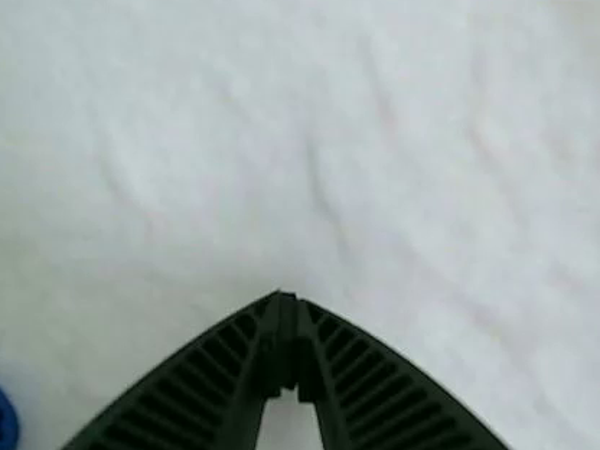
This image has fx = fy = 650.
1. From this vantage point, how far off is the spot at (205,5) (centimetres)?
12.0
2. How long would a straight line from the spot at (121,403) to the spot at (205,5) be (centimetres)?
7.1
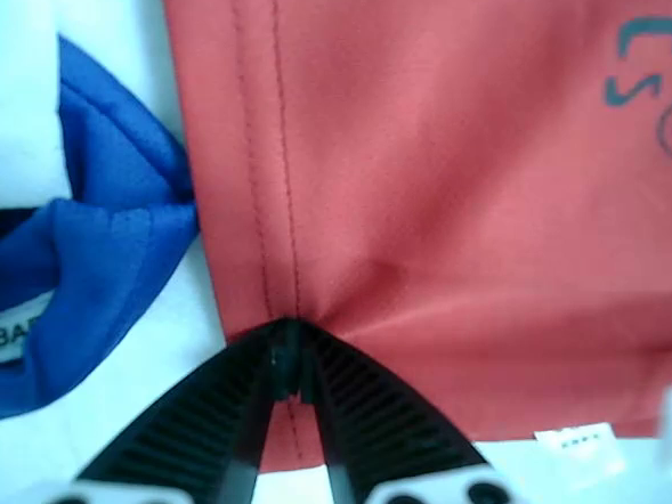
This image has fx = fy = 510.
3. From this vantage point, how far off is the spot at (196,238) (centimetres)?
11.0
4. How long would a straight line from the spot at (146,303) to the stitched hem at (280,235) be (centimetres)?
3.0
